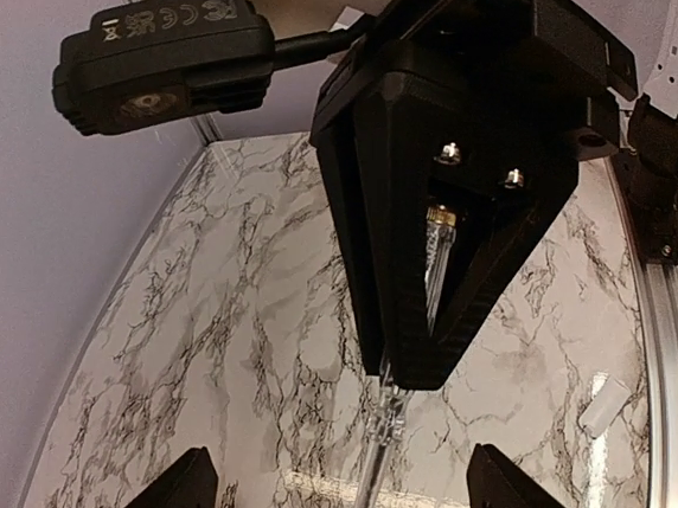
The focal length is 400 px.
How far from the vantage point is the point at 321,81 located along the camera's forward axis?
63.7cm

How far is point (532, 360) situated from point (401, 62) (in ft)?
1.128

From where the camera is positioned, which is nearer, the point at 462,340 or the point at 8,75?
the point at 462,340

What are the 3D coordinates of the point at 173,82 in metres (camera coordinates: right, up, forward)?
(-0.038, 0.039, 0.080)

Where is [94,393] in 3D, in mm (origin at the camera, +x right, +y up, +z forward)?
(-333, -189, 452)

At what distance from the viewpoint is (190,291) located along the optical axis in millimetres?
520

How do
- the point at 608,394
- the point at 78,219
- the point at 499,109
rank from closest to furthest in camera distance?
the point at 499,109
the point at 608,394
the point at 78,219

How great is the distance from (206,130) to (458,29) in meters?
0.789

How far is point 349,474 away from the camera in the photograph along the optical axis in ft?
1.064

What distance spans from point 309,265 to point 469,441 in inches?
10.89

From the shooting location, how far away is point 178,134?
725mm

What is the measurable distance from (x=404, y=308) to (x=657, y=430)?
34.7 cm

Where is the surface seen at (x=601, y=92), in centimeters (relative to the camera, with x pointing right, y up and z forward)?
(6.4, 4.0, 7.8)

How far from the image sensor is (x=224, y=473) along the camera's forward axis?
0.351 meters

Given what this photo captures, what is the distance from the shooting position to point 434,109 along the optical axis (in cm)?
8.3

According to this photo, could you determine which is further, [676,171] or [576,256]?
[576,256]

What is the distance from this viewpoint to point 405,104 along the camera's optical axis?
82mm

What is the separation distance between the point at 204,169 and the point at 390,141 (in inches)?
26.98

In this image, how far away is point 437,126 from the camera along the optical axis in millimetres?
85

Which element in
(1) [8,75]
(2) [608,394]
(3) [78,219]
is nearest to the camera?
(2) [608,394]

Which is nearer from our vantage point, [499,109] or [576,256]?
[499,109]

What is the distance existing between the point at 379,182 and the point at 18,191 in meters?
0.567

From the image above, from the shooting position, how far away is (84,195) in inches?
21.17
